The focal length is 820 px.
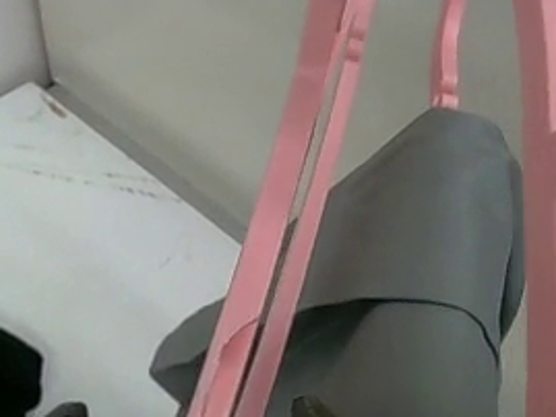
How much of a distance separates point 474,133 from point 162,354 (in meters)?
0.165

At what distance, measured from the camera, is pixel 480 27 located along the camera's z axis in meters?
0.525

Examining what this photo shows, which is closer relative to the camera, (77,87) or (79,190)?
(79,190)

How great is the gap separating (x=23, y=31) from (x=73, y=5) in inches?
3.78

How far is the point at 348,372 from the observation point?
249 millimetres

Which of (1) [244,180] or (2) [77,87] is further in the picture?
(2) [77,87]

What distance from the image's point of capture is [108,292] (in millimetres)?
740

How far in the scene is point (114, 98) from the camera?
865mm

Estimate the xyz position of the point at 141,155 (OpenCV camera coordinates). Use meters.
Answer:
(-0.143, -0.054, 0.861)

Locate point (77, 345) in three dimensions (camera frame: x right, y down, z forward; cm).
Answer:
(-17.5, 12.0, 69.6)

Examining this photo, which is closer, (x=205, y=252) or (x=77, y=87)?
(x=205, y=252)

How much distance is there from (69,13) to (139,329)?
340 mm

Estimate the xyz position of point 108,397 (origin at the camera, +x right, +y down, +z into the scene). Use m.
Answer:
(-0.143, 0.158, 0.667)

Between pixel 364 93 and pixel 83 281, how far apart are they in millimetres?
311

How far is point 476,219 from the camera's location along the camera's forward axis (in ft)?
0.917

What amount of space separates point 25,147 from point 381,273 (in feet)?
2.170

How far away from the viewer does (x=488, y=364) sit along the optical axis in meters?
0.252

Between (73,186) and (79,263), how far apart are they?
9.8cm

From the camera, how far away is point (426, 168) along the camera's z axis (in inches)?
11.37

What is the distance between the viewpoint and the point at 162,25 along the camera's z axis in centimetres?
74.2

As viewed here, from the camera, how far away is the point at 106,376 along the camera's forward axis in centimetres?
67.9
